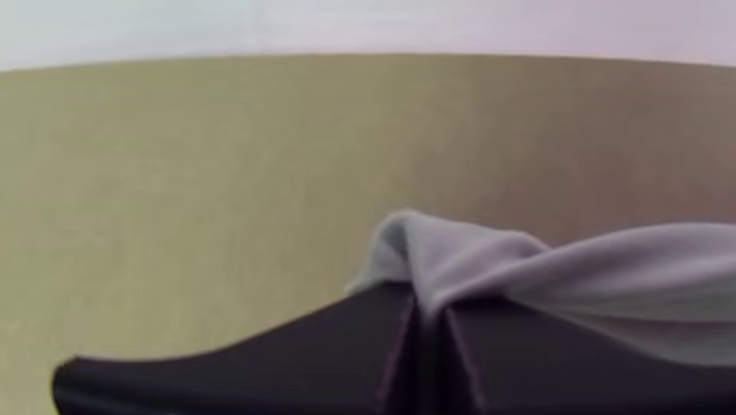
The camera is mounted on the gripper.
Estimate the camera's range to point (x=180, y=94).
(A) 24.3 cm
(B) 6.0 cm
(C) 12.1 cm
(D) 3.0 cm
(A)
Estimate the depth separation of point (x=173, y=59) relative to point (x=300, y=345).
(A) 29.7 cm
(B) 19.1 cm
(B)
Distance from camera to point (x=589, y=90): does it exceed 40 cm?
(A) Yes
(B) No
(B)
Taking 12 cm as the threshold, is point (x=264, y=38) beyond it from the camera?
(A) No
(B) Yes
(B)
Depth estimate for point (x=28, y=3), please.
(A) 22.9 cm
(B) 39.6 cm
(A)
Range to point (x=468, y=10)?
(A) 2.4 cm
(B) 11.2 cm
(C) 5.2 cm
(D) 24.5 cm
(D)
